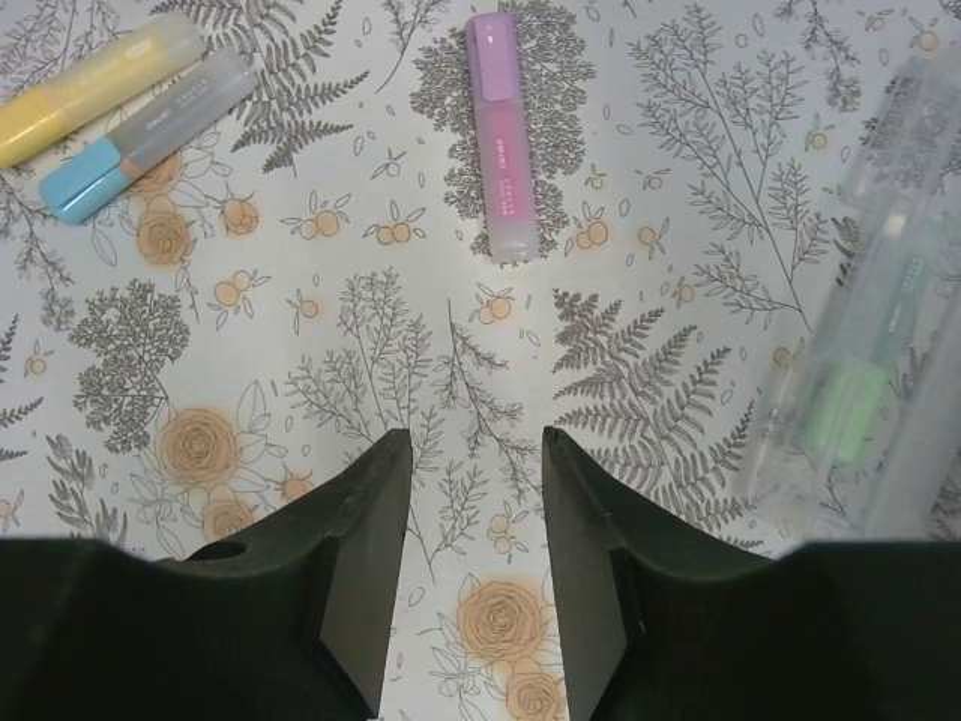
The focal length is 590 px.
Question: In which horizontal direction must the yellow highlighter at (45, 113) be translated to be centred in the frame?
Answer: right

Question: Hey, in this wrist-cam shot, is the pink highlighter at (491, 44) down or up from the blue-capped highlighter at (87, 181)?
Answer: up

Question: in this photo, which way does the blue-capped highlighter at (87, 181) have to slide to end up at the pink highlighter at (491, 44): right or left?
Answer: right

